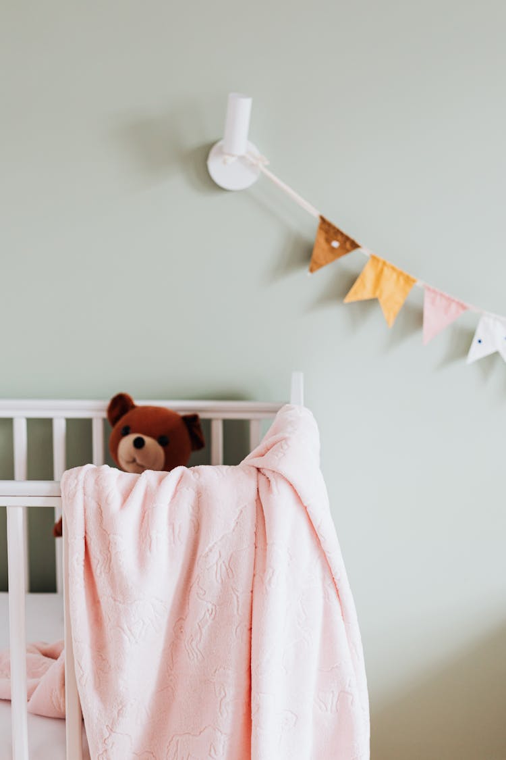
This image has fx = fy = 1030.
Please tell me the depth of the brown teddy bear at x=148, y=438 as seen from the camera. Give it in metres. -> About 2.1 metres
the depth at the crib slat at x=57, y=476, in metres? -> About 2.2 metres
Camera-to-pink triangle flag at x=438, y=312 range, in metres? -> About 2.2 metres
If I'm looking through this camera, how far away is pixel x=162, y=352, in metres? -> About 2.2 metres
Give me the depth of pixel x=480, y=166. Give it in metres. -> About 2.2 metres
I want to know how far pixel x=301, y=497 is from the camera. Give it in metres. -> About 1.6 metres
How far off is pixel x=152, y=64 from whoever took this picture, in metres? -> About 2.1 metres
